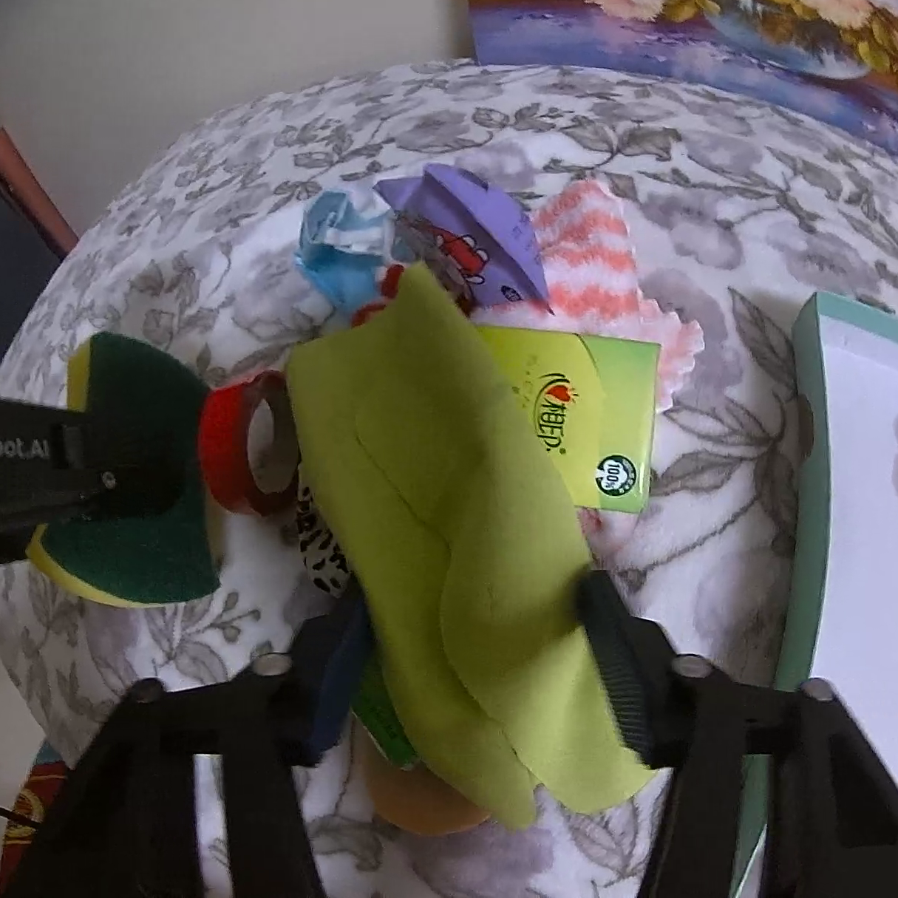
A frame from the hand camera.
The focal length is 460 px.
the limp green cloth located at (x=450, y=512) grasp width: 5.4 centimetres.
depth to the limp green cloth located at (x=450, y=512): 11.1 centimetres.
